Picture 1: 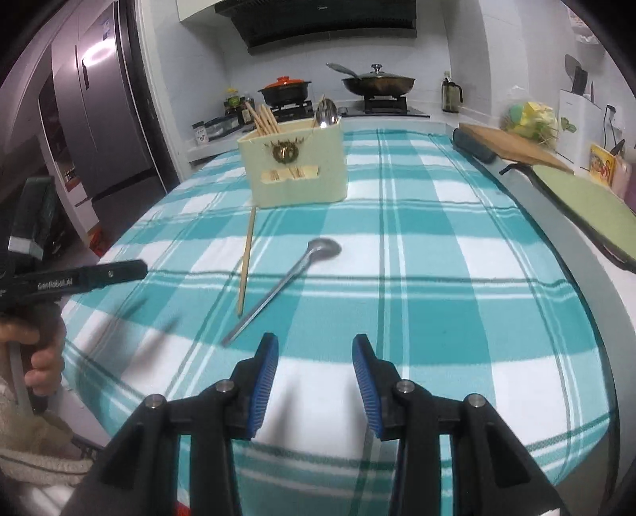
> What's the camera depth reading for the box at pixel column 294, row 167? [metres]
Maybe 0.341 metres.
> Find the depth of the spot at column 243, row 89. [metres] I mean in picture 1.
It's about 1.090 metres away.
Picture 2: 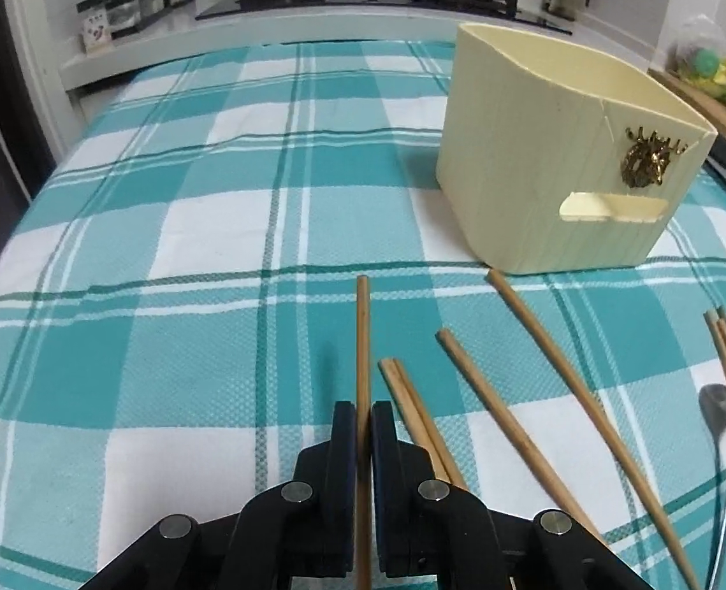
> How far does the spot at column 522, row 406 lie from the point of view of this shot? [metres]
Around 0.177 metres.
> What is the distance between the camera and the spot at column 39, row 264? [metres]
About 0.227 metres from the camera.
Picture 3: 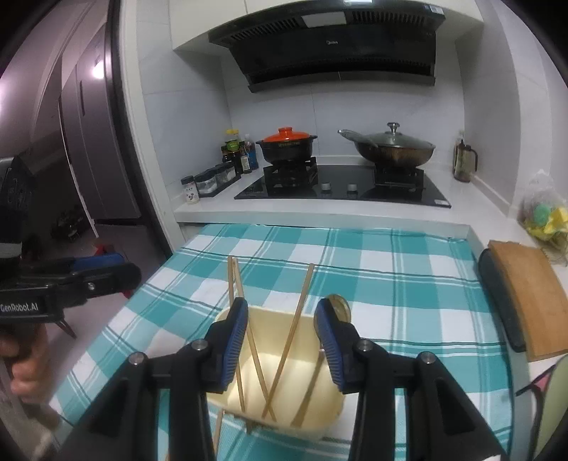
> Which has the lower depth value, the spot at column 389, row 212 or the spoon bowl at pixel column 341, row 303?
That's the spoon bowl at pixel column 341, row 303.
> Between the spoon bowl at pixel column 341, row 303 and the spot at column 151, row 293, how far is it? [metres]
approx 0.490 metres
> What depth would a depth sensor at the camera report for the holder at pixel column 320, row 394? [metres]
Roughly 0.250 metres from the viewpoint.
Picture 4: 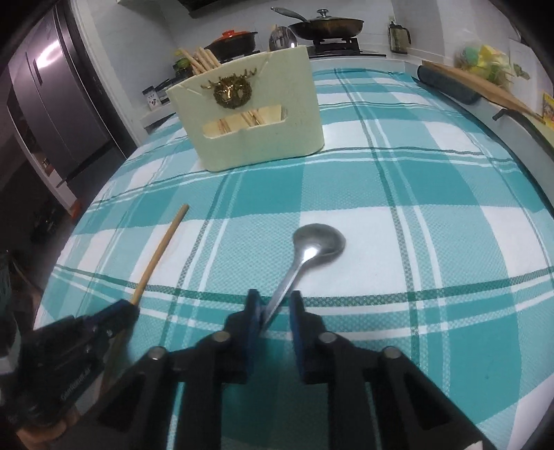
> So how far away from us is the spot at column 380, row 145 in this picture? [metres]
Roughly 0.209 metres.
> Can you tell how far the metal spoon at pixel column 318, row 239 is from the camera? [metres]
Approximately 0.138 metres.
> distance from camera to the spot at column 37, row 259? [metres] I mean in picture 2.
About 0.231 metres from the camera.
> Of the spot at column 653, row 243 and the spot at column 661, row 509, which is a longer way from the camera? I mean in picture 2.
My answer is the spot at column 653, row 243.
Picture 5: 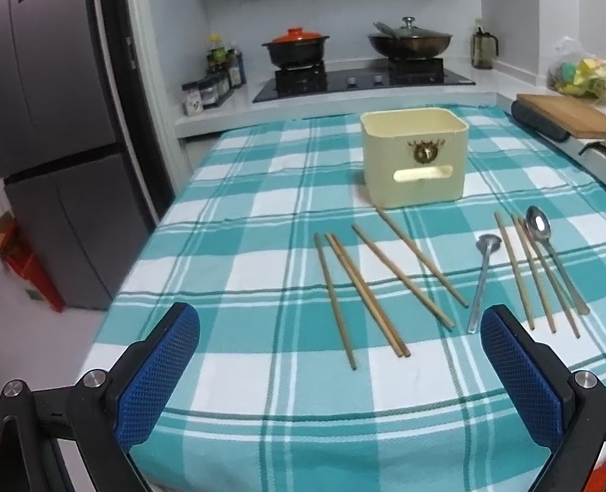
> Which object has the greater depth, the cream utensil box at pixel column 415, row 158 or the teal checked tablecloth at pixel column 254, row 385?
The cream utensil box is the farther one.
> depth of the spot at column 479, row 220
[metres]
Roughly 0.460 metres.
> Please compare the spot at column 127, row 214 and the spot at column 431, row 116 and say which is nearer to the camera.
Closer: the spot at column 431, row 116
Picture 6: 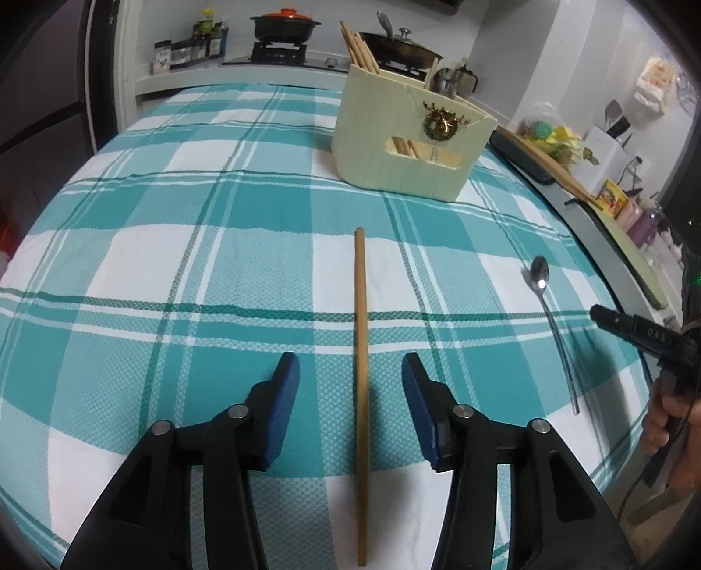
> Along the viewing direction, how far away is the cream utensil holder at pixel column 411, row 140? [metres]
Looks like 0.236 metres.
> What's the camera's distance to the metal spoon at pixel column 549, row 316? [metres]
Approximately 0.228 metres.
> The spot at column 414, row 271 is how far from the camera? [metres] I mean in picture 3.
0.417 metres, roughly.
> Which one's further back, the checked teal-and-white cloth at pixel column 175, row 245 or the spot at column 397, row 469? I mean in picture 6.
The checked teal-and-white cloth at pixel column 175, row 245 is farther.
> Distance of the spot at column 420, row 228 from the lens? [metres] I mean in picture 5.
The spot at column 420, row 228 sits about 0.472 metres away.
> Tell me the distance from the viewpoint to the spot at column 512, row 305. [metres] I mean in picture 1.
It's roughly 0.182 metres from the lens.
